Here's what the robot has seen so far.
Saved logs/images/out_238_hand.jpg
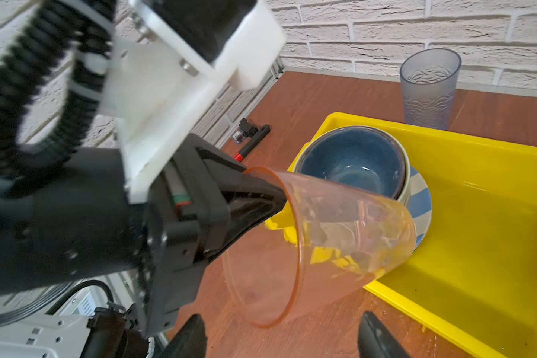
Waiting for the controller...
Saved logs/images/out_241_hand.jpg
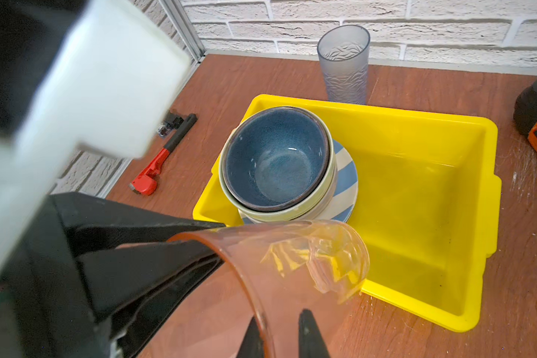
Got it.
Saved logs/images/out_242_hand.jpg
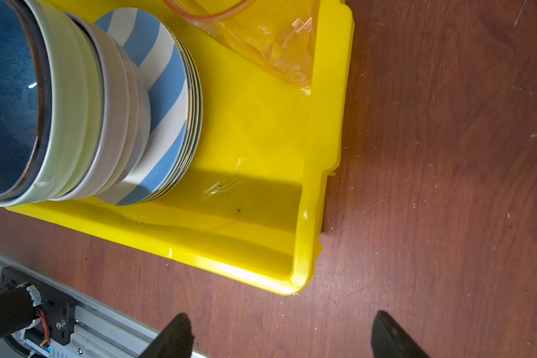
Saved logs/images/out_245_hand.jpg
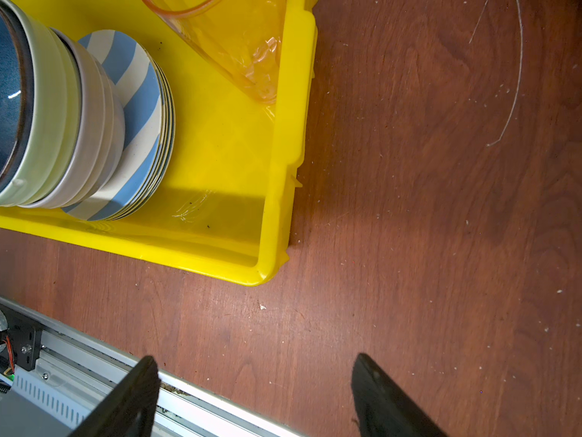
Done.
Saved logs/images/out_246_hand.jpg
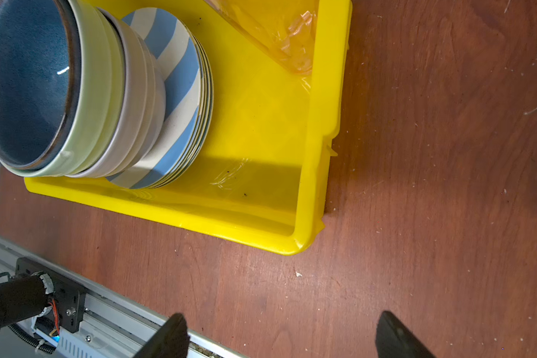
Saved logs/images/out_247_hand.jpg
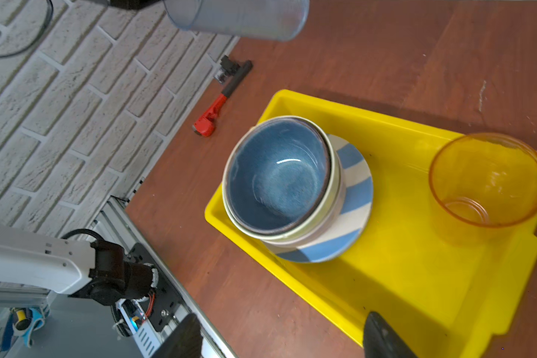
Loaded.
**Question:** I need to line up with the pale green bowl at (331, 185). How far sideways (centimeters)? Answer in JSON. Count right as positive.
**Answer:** {"right_cm": 5.8}

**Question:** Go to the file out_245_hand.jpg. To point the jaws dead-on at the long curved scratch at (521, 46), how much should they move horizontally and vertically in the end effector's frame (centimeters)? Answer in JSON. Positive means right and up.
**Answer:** {"right_cm": 20.9, "up_cm": 11.2}

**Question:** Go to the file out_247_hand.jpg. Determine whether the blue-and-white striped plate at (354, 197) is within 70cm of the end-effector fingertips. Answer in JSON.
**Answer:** {"answer": true}

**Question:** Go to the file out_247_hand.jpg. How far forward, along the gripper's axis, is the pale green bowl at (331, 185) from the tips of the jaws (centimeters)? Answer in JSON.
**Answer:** {"answer_cm": 18.6}

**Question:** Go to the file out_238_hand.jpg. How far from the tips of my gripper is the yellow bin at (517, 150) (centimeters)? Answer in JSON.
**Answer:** {"answer_cm": 38.2}

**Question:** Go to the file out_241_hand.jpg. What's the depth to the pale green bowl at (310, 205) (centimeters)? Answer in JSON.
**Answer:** {"answer_cm": 30.4}

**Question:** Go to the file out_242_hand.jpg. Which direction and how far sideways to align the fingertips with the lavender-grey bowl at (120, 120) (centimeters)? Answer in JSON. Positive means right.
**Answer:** {"right_cm": -13.1}

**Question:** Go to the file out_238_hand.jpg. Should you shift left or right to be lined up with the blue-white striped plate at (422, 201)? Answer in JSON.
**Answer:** {"answer": "right"}

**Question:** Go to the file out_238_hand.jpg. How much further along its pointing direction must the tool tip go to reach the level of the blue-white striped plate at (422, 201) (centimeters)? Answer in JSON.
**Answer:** {"answer_cm": 25.9}

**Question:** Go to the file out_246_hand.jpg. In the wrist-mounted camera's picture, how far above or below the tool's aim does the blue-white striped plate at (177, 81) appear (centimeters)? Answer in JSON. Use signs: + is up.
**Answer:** {"up_cm": 5.6}

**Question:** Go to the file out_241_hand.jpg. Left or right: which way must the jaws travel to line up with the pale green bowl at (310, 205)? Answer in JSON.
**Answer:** {"answer": "right"}

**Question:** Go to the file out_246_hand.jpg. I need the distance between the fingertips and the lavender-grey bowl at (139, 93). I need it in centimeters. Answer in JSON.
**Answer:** {"answer_cm": 22.3}

